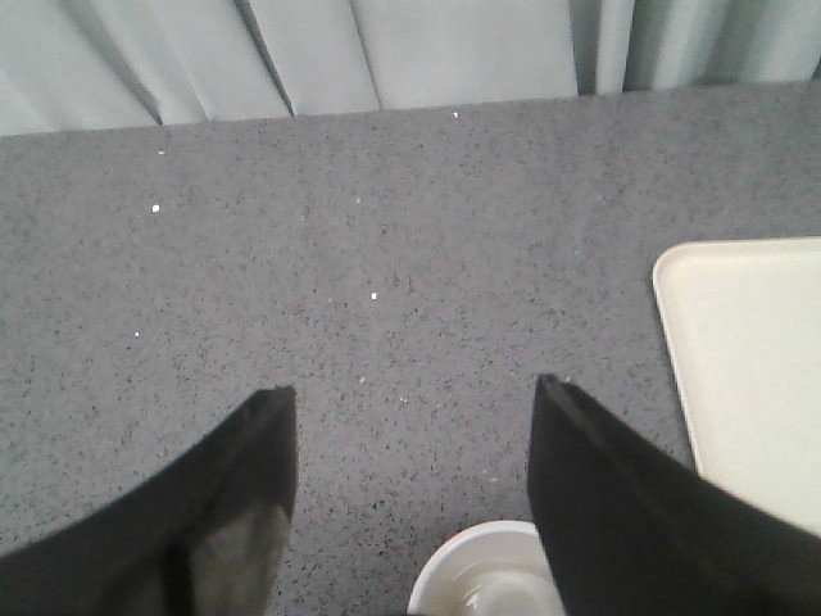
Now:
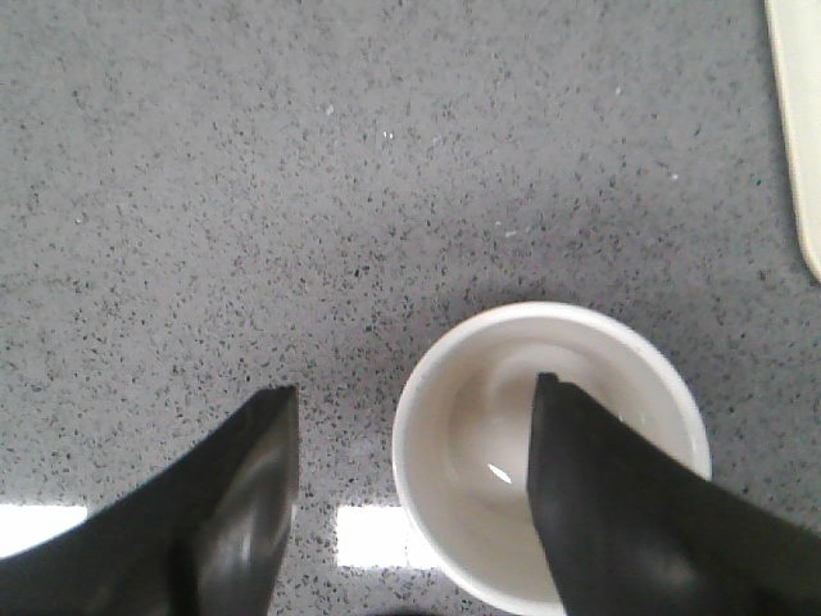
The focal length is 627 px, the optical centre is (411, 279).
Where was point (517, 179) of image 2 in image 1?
[498, 437]
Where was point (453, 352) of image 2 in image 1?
[452, 558]
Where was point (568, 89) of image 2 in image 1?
[534, 375]
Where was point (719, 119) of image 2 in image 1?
[640, 404]
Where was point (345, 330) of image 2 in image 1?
[362, 553]
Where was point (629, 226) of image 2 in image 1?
hidden
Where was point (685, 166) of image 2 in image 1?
hidden
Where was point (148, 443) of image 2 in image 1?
out of view
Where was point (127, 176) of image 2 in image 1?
[204, 421]
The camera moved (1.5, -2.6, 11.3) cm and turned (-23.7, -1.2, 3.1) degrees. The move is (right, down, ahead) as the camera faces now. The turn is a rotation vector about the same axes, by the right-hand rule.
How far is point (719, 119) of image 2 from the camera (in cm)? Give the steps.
Same point in image 1: (640, 404)
Lens distortion: small
Without the rotation = (640, 404) rotated by (23.7, 1.2, -3.1) degrees = (656, 128)
Disparity in x = 656 - 719 = -63 px
Pixels from centre = 656 - 411 = 245 px
Depth = (focal length * move right - pixels from centre * move ahead) / disparity = (627 * 1.5 - 245 * 11.3) / (-63) = (940.5 - 2768.5) / (-63) = -1828 / (-63) = 29.0 cm
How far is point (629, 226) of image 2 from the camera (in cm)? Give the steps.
Same point in image 1: hidden, so can't triangulate
Estimated depth ≈ 29.1 cm
